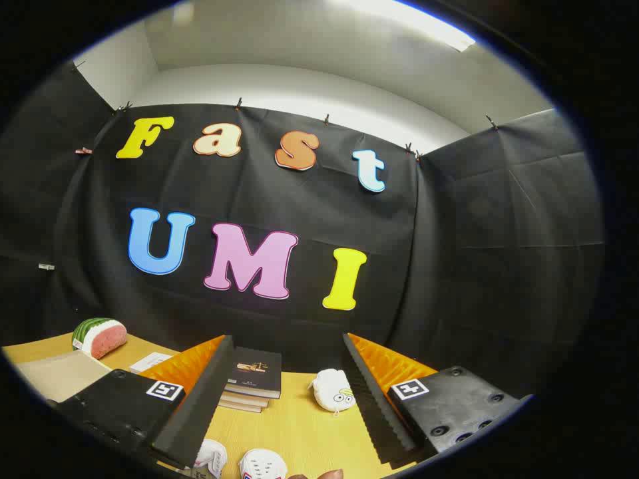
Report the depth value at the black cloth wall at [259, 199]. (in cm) ~92.4 cm
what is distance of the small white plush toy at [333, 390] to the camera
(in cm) ~47.5 cm
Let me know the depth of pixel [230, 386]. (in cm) ~39.3 cm
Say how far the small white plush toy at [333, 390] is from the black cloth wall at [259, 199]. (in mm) ~886 mm
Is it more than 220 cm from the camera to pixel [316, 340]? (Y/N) N
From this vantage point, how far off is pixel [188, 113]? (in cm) ~90.6 cm
